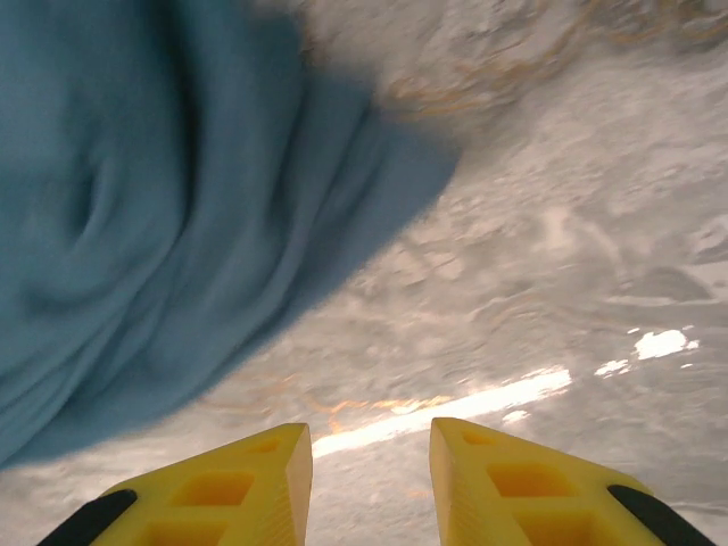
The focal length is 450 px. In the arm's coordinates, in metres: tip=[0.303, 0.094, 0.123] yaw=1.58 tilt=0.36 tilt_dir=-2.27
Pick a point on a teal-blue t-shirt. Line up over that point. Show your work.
Teal-blue t-shirt: at (172, 193)
Where the gripper would land: (435, 302)
Gap right in the image ≈ -0.107 m
Gap up in the image ≈ 0.050 m
Image right, in the arm's axes = (cos(yaw), sin(yaw)) = (cos(1.58), sin(1.58)) = (-0.009, 1.000)
Image up, in the arm's axes = (-sin(yaw), cos(yaw)) = (-1.000, -0.009)
Move = gap right × image right + gap up × image up = -0.107 × (-0.009, 1.000) + 0.050 × (-1.000, -0.009) = (-0.049, -0.107) m
Goal = tip + move = (0.303, 0.094) + (-0.049, -0.107) = (0.254, -0.013) m
Distance to move = √((-0.049)² + (-0.107)²) = 0.118 m
Lined up before moving (within 0.02 m)? 0.118 ≥ 0.02, so no
